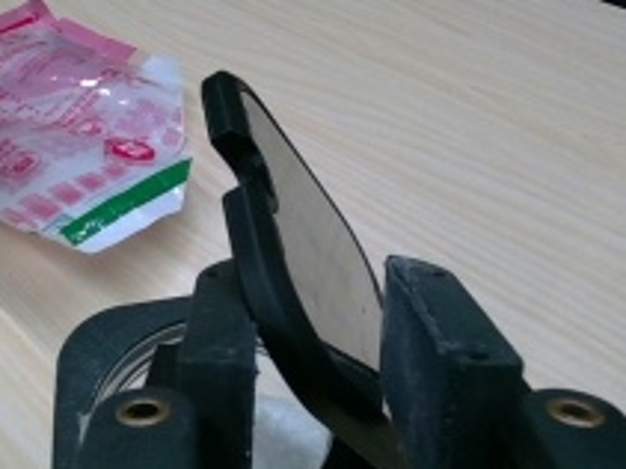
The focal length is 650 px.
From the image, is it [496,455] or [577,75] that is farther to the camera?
[577,75]

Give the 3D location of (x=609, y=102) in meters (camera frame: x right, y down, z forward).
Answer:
(0.176, -0.078, 0.404)

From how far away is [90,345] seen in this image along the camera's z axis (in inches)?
6.32

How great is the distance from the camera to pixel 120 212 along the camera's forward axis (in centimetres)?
27.4

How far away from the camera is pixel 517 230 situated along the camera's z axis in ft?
1.05

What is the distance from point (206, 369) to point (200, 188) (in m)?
0.26

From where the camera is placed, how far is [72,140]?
1.030 ft

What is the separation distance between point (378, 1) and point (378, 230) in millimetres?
243

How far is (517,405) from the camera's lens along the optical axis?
7.4 cm

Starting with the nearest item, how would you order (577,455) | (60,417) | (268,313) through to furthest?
(577,455)
(268,313)
(60,417)

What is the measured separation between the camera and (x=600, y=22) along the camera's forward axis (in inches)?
18.84

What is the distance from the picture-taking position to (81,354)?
0.520ft

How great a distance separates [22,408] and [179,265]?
9.1 centimetres

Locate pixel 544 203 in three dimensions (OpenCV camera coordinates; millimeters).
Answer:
(115, -15, 334)

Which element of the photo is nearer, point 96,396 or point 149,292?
point 96,396

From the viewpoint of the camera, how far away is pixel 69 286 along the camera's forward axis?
0.28 m

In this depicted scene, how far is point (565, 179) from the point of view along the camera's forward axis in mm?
348

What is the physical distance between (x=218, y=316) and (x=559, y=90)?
377 mm

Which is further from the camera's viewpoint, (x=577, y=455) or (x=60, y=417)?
(x=60, y=417)

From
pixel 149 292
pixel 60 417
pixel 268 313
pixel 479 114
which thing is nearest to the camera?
pixel 268 313

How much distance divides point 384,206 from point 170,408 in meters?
0.26

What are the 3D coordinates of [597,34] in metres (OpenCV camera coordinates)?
(0.194, -0.136, 0.464)

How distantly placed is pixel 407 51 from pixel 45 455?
332mm
